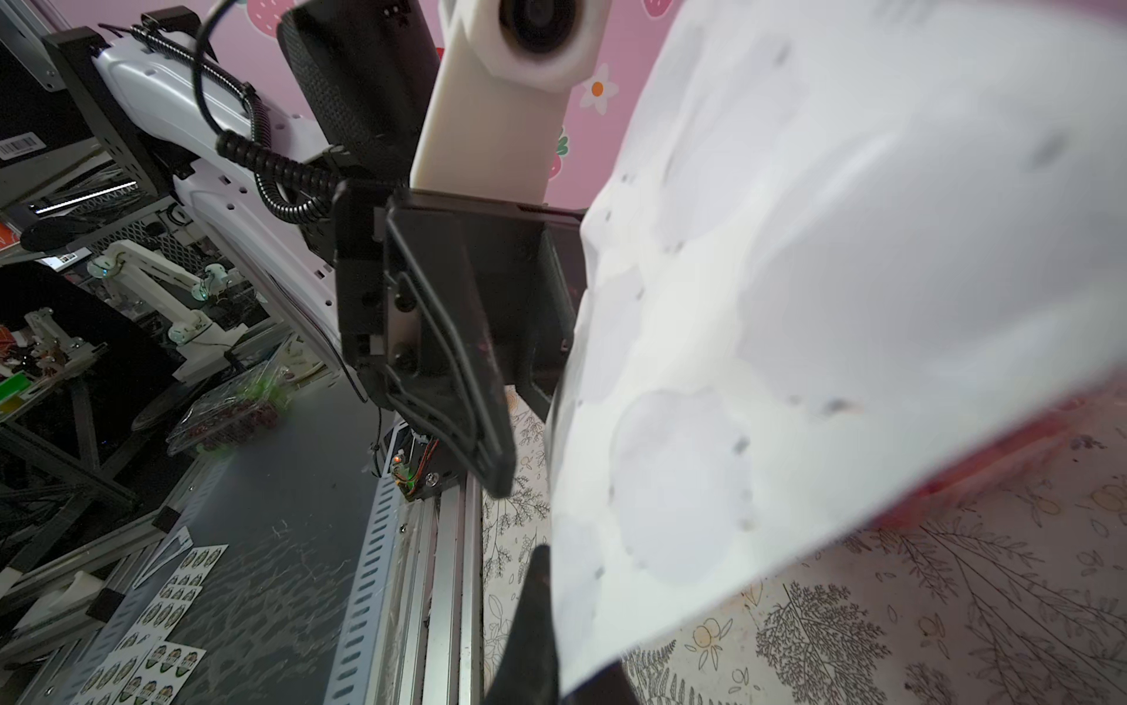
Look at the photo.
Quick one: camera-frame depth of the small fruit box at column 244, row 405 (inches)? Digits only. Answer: 26.2
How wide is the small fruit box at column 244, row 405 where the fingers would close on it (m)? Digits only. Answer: 0.109
